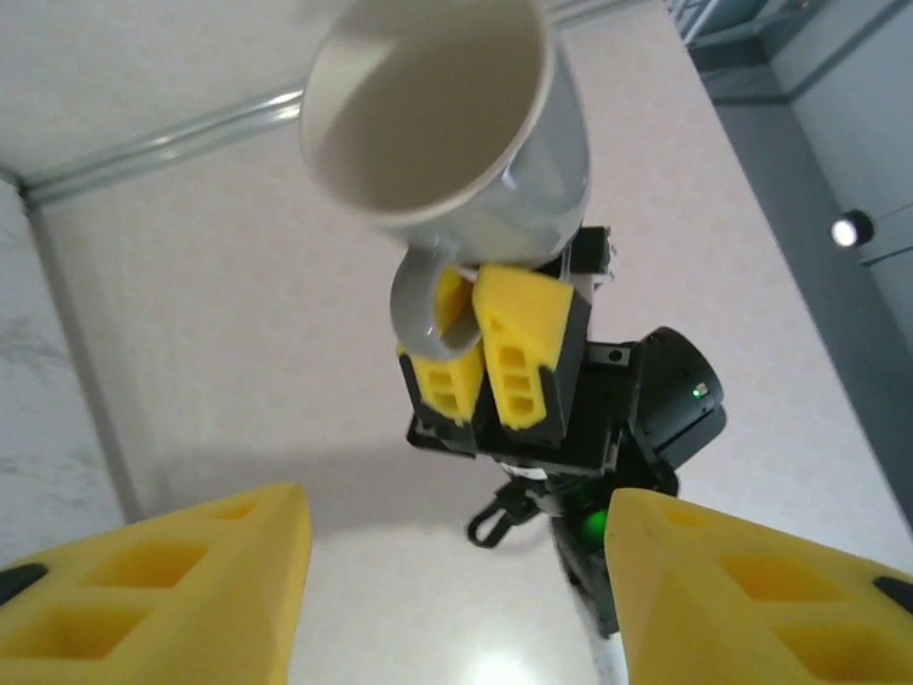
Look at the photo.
Gripper-frame vertical error to the cream mug at [445, 134]? No need to be exact.
=> up: 0.04 m
what depth is the cream mug at [445, 134] at
No need to be exact.
=> about 0.18 m
